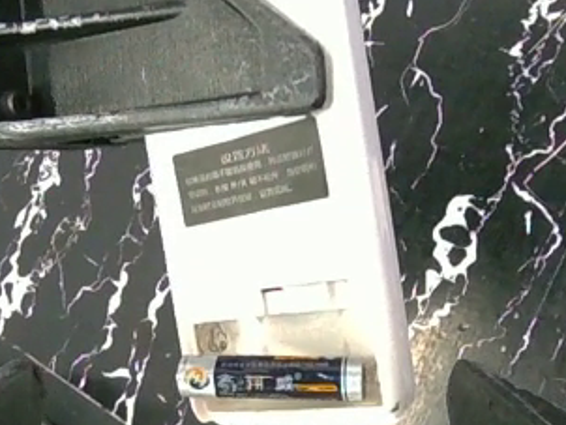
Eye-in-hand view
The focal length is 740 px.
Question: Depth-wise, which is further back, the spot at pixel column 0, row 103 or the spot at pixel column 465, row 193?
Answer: The spot at pixel column 465, row 193 is further away.

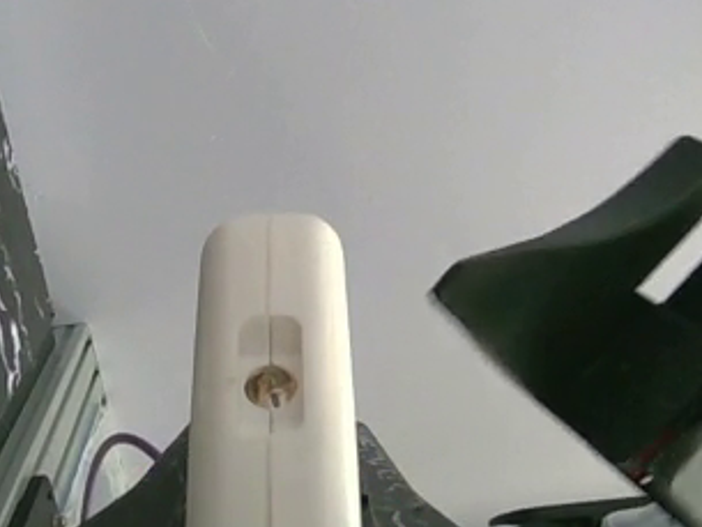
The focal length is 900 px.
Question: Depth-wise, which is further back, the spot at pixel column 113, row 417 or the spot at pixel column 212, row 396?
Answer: The spot at pixel column 113, row 417 is further away.

